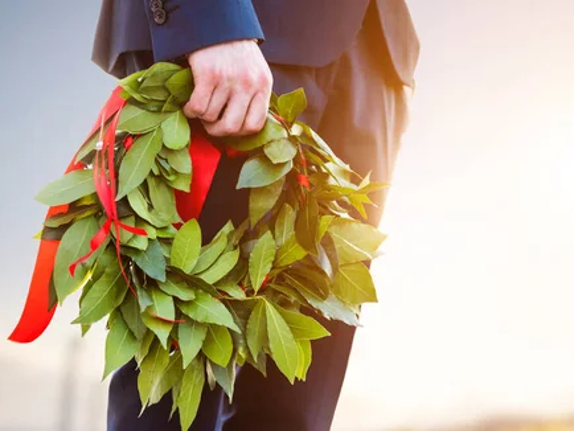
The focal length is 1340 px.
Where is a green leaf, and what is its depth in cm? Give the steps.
Location: (72, 254)
Edges: (58, 300), (87, 217)
Span in pixels = sqrt((87 - 58)^2 + (300 - 217)^2) = 88 px
True span ≈ 8.5 cm
Distance from the camera = focal length * true span / span in pixels = 1340 * 8.5 / 88 = 129.4 cm
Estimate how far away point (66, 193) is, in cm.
128.9
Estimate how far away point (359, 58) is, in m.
1.559
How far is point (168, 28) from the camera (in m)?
1.380
